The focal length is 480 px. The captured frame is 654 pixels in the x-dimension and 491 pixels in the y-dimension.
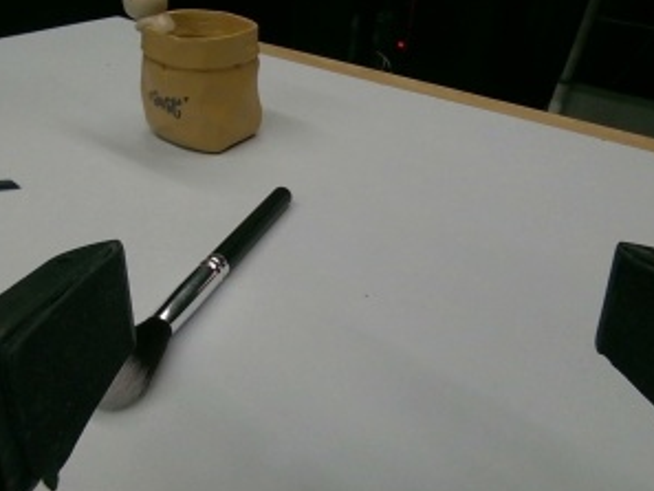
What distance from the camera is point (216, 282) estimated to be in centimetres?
21.5

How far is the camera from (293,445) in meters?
0.162

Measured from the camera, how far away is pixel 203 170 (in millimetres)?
308

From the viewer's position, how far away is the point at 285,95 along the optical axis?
422 mm

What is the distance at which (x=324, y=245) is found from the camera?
0.827 ft

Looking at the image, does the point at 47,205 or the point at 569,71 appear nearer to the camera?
the point at 47,205

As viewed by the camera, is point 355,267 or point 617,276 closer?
point 617,276

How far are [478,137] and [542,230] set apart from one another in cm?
12.5

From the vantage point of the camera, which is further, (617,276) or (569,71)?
(569,71)

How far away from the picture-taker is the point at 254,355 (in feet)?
0.628

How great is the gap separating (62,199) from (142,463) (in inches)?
7.03

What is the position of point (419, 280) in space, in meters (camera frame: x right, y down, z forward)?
(0.045, 0.017, 0.234)

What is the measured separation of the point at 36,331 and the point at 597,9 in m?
1.709

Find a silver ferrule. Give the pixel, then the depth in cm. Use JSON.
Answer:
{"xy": [208, 271], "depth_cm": 21.3}

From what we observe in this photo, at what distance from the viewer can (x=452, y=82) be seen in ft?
5.836

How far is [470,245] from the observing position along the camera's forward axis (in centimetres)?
25.9

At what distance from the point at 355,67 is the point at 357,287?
40.6 cm

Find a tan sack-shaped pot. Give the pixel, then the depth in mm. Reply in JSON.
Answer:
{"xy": [201, 78], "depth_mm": 296}

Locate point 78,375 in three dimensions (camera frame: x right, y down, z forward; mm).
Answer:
(-36, 19, 69)
